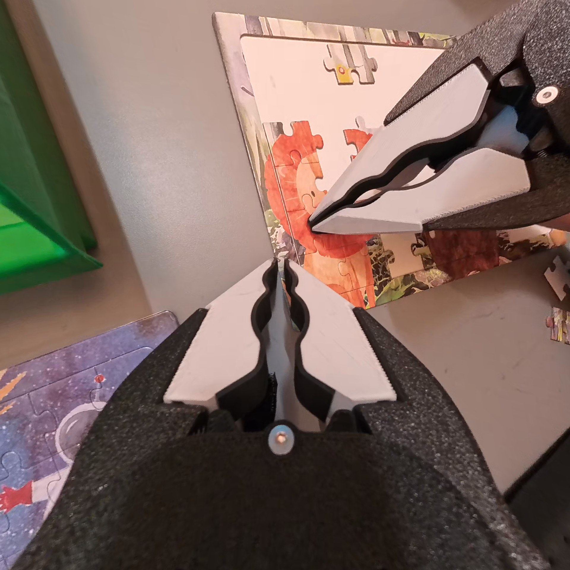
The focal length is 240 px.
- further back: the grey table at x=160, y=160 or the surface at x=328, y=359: grey table at x=160, y=160
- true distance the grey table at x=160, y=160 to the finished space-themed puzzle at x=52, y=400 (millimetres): 136
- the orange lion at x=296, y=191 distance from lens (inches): 6.5
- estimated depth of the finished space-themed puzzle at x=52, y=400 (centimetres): 11.3
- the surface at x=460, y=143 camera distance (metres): 0.117
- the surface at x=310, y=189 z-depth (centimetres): 16.7
